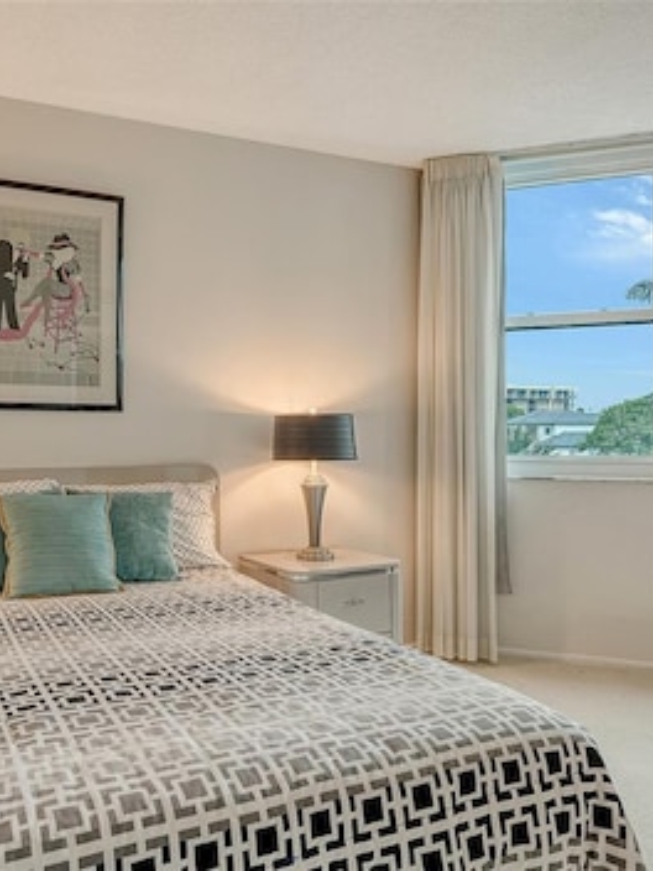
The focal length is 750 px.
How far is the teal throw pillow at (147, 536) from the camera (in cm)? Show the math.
Opposite edges: (143, 490), (143, 582)
Physical span ≈ 34.6 cm
Apparent span = 582 - 490 = 92 px
Distance = focal length × physical span / apparent span = 750 × 34.6 / 92 = 282.1 cm
